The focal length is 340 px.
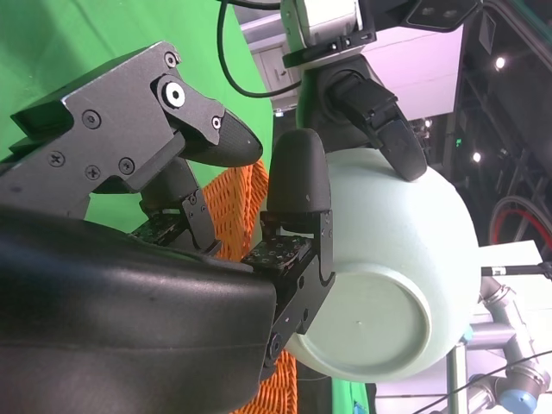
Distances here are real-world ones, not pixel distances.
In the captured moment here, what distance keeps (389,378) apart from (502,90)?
5034 mm

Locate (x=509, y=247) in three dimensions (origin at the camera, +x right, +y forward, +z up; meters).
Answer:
(1.286, 1.864, -0.235)

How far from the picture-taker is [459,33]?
2253mm

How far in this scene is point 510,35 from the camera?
3.662m

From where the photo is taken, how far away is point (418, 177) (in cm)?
24.9

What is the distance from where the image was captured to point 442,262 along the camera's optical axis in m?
0.229

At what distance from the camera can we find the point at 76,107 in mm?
80

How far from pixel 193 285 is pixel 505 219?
5.952 m

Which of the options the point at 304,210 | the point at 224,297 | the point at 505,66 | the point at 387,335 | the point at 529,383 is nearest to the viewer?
the point at 224,297

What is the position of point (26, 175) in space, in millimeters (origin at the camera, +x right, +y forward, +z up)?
(-55, 72, 7)

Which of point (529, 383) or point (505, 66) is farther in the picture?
point (505, 66)

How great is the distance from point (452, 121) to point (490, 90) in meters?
0.835

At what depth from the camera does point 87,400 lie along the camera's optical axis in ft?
0.200

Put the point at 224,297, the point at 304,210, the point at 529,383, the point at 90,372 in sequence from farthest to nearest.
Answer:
1. the point at 529,383
2. the point at 304,210
3. the point at 224,297
4. the point at 90,372

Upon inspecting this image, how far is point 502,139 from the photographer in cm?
449.9

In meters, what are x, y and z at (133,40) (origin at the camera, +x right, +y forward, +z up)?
(-0.155, 0.349, 0.174)

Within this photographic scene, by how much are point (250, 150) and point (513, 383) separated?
168.9 centimetres

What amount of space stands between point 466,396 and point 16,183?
5.044ft

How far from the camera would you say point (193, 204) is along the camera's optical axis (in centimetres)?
17.0

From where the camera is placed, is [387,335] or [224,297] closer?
[224,297]

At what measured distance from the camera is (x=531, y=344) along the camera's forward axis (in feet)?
4.760

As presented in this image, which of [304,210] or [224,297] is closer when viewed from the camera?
[224,297]

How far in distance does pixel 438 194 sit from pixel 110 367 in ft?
0.806
